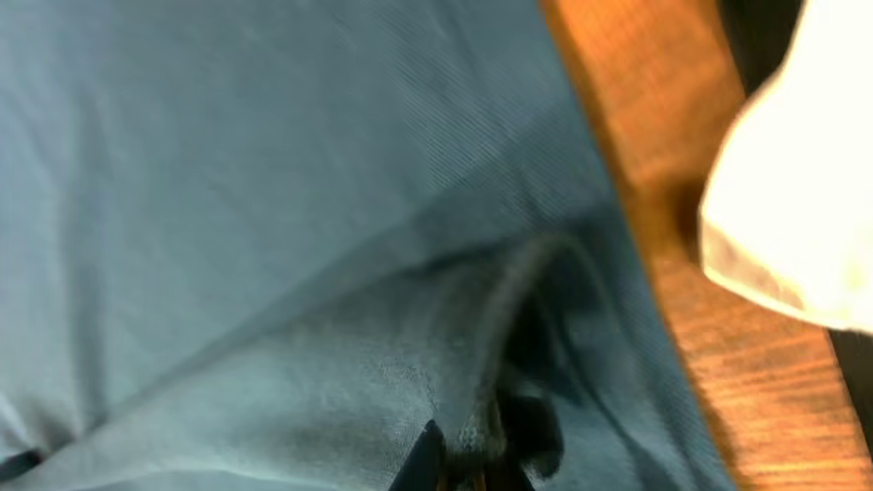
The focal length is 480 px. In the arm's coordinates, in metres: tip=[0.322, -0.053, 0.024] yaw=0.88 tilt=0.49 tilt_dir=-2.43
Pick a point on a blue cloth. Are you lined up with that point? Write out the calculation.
Blue cloth: pixel (307, 199)
Where the gripper would land: (533, 359)
Gap right in the picture ≈ -0.078 m
Gap up in the picture ≈ 0.033 m
Picture right, in the arm's axes = (cos(yaw), sin(yaw)) = (cos(0.88), sin(0.88)) = (0.637, 0.771)
Picture up, in the arm's axes = (-sin(yaw), cos(yaw)) = (-0.771, 0.637)
Move = gap right * picture right + gap up * picture up = -0.078 * (0.637, 0.771) + 0.033 * (-0.771, 0.637) = (-0.075, -0.039) m
New position = tip + move = (0.322, -0.053) + (-0.075, -0.039) = (0.247, -0.092) m
Length of the move = sqrt((-0.075)^2 + (-0.039)^2) = 0.085 m
Lined up (within 0.02 m)? 0.085 >= 0.02, so no
